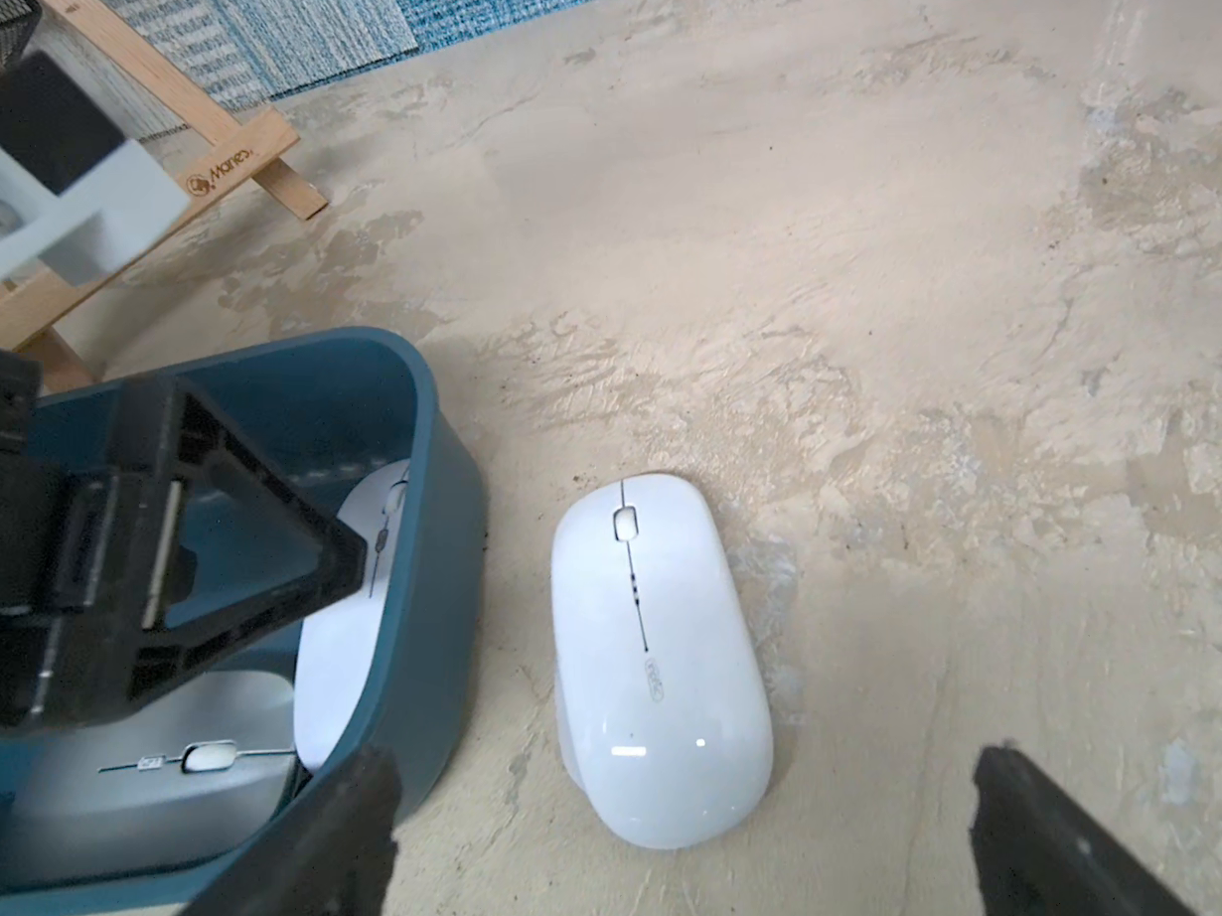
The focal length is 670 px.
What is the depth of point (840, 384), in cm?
26.5
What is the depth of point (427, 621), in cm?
20.0
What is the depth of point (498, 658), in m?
0.238
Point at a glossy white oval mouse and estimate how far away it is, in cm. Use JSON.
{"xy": [657, 656], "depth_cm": 19.3}
